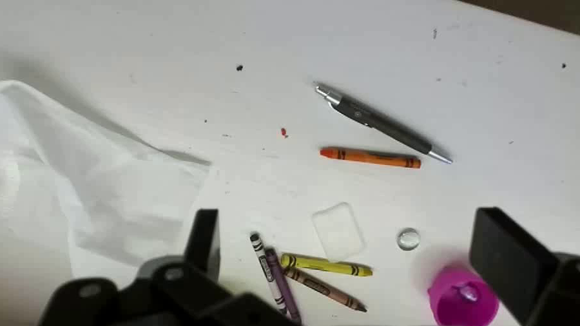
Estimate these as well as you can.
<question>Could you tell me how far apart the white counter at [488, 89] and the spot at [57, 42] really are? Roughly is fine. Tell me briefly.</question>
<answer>Looks like 38 cm.</answer>
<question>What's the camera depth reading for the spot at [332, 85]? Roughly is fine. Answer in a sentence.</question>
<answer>The camera is 42 cm from the spot at [332, 85].</answer>
